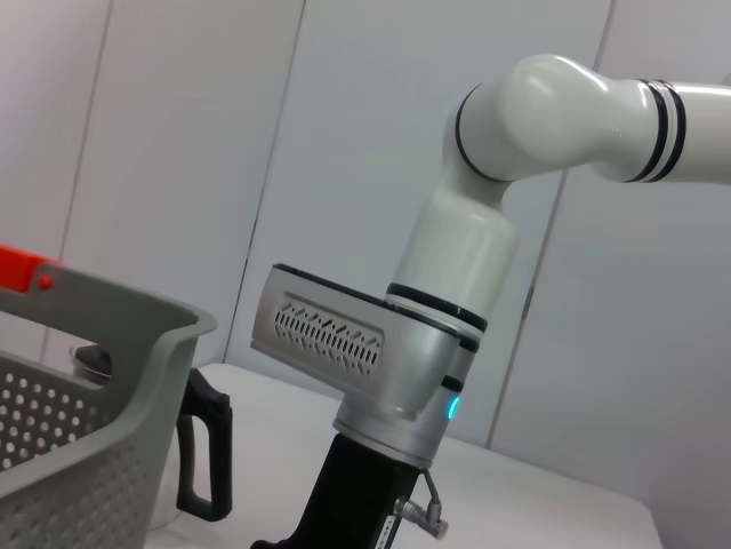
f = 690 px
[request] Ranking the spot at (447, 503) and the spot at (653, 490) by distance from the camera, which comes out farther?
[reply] The spot at (653, 490) is deeper.
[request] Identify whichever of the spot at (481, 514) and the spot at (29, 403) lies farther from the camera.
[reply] It would be the spot at (481, 514).
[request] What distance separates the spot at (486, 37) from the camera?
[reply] Roughly 905mm.
